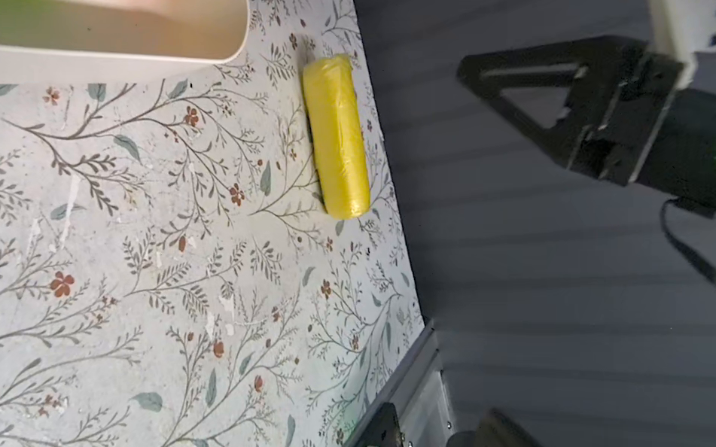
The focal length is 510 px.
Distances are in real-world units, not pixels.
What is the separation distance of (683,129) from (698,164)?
0.059ft

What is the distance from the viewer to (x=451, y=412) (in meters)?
0.844

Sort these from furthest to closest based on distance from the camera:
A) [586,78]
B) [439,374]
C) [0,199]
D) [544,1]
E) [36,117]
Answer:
[439,374]
[544,1]
[586,78]
[36,117]
[0,199]

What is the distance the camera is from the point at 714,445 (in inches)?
29.13

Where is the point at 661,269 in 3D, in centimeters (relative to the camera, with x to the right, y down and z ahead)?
(33.0, 4.0, 71.0)

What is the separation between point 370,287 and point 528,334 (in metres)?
0.256

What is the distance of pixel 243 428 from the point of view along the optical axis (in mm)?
393

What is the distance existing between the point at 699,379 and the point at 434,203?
1.082 feet

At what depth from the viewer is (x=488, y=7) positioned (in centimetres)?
70.2

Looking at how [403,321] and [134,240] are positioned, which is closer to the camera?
[134,240]

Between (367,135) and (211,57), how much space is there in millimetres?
411

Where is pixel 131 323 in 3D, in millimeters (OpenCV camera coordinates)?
(-139, 59, 298)

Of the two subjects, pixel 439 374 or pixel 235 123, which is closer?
pixel 235 123

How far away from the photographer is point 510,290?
0.777m

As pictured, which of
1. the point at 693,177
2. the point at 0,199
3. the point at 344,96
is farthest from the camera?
the point at 344,96

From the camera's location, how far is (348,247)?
1.949ft

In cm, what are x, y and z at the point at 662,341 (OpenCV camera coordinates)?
(33.4, 11.9, 73.0)

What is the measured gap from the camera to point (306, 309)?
496mm

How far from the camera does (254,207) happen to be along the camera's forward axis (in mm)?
434

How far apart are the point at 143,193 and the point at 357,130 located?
272mm

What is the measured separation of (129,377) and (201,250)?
0.100m

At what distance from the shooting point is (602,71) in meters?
0.283
